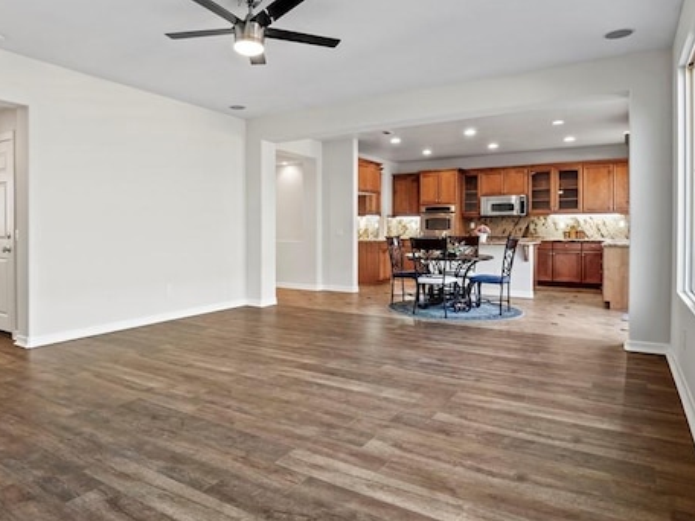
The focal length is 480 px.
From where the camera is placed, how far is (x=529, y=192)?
34.0ft

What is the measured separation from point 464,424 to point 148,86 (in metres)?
4.75

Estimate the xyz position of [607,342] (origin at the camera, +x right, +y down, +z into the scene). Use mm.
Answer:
(2550, 796, 5040)

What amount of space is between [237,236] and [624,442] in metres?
5.46

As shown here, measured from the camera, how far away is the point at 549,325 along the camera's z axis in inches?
231

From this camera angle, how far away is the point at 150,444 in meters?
2.51

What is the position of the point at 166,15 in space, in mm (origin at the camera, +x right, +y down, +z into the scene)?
(-1380, -1866, 3501)

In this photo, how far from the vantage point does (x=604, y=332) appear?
5.49 meters

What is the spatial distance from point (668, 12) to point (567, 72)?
1145 millimetres

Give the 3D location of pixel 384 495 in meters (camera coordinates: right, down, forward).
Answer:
(0.15, 0.99, 2.10)

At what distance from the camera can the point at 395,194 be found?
1150 cm

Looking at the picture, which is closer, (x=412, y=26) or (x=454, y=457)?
(x=454, y=457)

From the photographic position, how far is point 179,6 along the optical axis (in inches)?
132

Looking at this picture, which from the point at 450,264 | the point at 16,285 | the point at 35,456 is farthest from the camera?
the point at 450,264

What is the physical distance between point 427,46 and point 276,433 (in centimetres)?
348

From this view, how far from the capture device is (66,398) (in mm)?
3132

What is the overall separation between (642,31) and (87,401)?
5111mm

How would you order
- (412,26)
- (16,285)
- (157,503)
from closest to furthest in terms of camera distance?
(157,503)
(412,26)
(16,285)

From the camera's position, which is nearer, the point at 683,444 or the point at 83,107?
the point at 683,444

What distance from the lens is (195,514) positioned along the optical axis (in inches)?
75.2

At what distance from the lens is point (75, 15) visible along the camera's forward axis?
3443mm

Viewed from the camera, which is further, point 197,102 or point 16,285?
point 197,102

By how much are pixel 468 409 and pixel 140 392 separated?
220 centimetres
